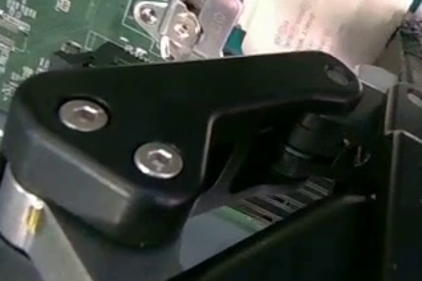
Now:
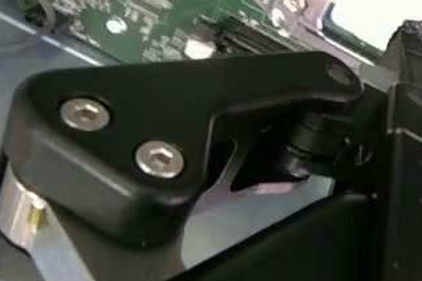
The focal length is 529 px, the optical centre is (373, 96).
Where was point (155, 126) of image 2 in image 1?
on the gripper
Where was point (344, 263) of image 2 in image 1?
on the gripper
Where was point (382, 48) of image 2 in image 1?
hidden
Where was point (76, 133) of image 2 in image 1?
on the gripper
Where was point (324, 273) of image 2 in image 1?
on the gripper
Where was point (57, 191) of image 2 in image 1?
on the gripper
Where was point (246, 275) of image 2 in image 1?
on the gripper
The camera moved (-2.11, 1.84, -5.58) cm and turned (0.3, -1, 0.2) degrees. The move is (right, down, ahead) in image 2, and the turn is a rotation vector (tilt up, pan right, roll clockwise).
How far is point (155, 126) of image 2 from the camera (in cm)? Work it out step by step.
In image 1: it moves with the camera, so can't triangulate
Depth ≈ 7.5 cm
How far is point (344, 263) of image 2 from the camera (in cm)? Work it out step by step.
In image 1: it moves with the camera, so can't triangulate
Depth ≈ 7.3 cm
